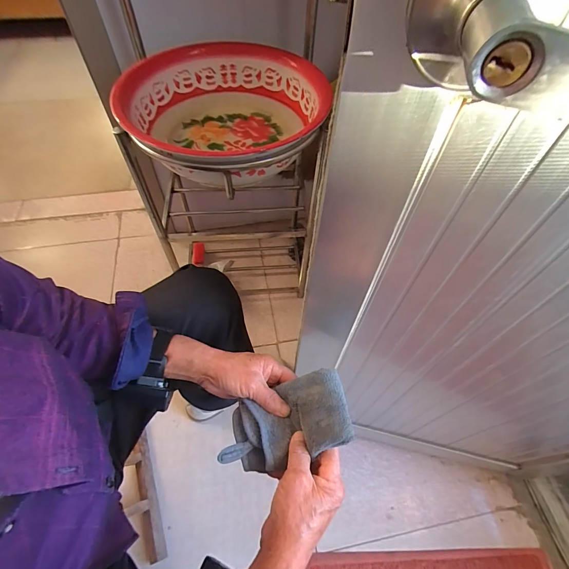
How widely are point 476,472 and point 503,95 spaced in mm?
959

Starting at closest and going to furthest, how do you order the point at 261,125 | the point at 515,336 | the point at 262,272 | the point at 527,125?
the point at 527,125 → the point at 515,336 → the point at 261,125 → the point at 262,272

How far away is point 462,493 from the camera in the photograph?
788mm

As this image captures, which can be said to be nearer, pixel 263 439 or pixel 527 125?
pixel 527 125

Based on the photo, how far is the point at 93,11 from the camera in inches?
25.07

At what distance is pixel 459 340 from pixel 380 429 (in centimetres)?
47.0

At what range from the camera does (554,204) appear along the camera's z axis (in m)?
0.216

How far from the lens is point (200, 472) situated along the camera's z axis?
80.1 cm

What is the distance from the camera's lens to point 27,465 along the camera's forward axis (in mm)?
225

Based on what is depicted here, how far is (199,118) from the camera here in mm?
699

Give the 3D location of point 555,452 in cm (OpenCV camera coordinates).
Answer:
(50.0, 31.0, 60.2)

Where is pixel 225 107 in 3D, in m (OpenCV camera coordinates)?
(-0.132, -0.396, 0.728)

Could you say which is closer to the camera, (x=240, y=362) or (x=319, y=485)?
(x=319, y=485)

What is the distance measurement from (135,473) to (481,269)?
0.841 meters

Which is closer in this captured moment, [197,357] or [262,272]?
[197,357]

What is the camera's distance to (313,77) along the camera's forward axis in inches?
26.22

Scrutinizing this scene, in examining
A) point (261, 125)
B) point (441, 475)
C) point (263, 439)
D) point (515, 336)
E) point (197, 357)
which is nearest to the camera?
point (515, 336)

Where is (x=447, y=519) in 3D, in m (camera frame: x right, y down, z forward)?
(0.377, 0.547, 0.757)

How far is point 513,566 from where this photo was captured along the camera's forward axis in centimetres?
70.5

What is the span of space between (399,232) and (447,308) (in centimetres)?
11.6

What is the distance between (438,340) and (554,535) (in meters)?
0.739

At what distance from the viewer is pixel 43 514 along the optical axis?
261 millimetres

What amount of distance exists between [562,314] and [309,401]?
0.911 ft
